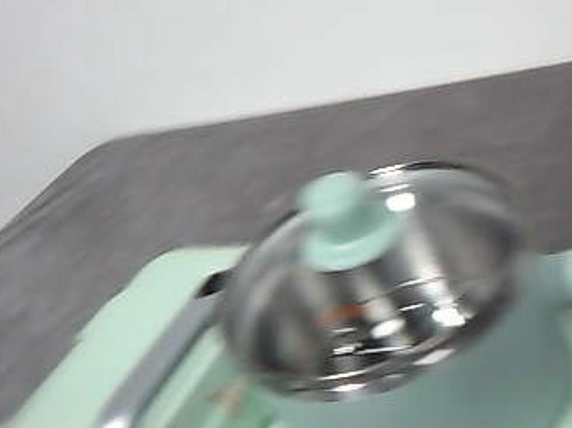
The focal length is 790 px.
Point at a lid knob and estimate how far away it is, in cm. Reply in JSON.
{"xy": [353, 227], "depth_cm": 33.9}
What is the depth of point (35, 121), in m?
1.142
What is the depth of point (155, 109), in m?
1.029
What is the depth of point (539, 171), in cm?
64.0
